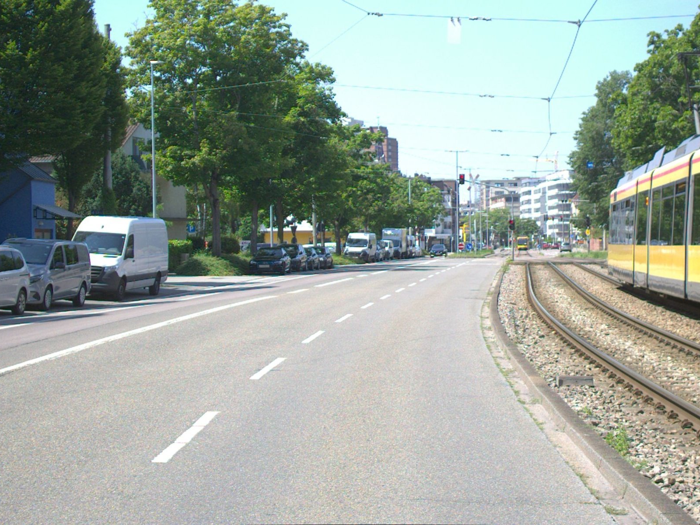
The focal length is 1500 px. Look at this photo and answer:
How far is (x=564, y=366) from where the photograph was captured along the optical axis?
1811 cm

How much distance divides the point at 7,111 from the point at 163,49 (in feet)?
88.9

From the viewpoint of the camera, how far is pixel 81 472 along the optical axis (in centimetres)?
975

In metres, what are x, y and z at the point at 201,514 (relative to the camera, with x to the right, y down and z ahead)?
(-0.82, 1.39, 8.30)

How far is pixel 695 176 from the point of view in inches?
1127

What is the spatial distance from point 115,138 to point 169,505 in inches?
2123

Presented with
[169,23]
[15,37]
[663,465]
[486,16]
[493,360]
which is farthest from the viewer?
[169,23]

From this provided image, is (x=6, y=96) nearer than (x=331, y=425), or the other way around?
(x=331, y=425)

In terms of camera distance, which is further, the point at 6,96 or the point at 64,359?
the point at 6,96

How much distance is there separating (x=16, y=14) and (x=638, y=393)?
37796mm

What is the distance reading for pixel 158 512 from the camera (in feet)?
27.7

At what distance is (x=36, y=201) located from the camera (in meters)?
56.3

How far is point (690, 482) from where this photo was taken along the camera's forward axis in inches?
370

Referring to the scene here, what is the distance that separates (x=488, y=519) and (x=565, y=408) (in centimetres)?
498

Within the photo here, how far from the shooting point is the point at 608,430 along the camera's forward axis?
38.9ft

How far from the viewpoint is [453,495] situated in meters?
8.95

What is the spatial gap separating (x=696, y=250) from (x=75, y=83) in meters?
28.0

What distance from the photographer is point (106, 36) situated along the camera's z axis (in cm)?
5329

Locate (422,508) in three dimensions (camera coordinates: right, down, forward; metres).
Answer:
(0.42, 1.39, 8.55)

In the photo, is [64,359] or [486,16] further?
[486,16]

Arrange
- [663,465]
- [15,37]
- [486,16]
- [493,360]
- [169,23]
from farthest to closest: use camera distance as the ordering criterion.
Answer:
[169,23]
[15,37]
[486,16]
[493,360]
[663,465]

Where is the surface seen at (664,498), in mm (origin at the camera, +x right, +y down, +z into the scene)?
(1795, 1340, 8551)

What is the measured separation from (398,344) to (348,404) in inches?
310
